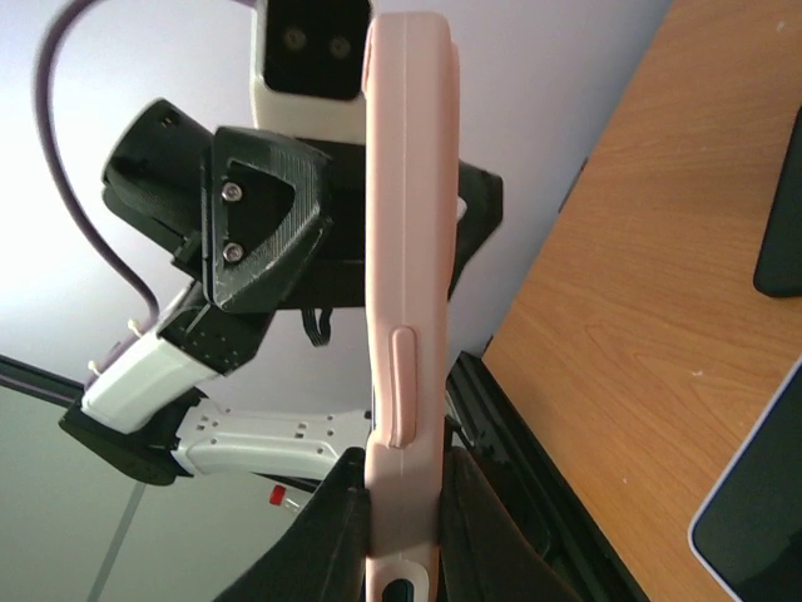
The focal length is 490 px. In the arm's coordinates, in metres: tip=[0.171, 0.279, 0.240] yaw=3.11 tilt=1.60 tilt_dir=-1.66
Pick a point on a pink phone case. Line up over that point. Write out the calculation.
Pink phone case: at (410, 84)
Spot straight below the gripper: right of the image
Error right in the image ≈ 0.060 m, ignoring height (the point only appears left of the landing spot because of the viewpoint)
Error up in the image ≈ 0.003 m
Image right, in the arm's axes = (cos(yaw), sin(yaw)) = (cos(3.11), sin(3.11)) = (-1.000, 0.032)
Image up, in the arm's axes = (-sin(yaw), cos(yaw)) = (-0.032, -1.000)
Move = error right · image right + error up · image up = 0.060 · (-1.000, 0.032) + 0.003 · (-0.032, -1.000) = (-0.060, -0.001) m
Target = tip + move = (0.171, 0.279) + (-0.060, -0.001) = (0.111, 0.278) m
Length of the move = √((-0.060)² + (-0.001)²) = 0.060 m
Lined up before the move (within 0.02 m)? 0.060 ≥ 0.02, so no
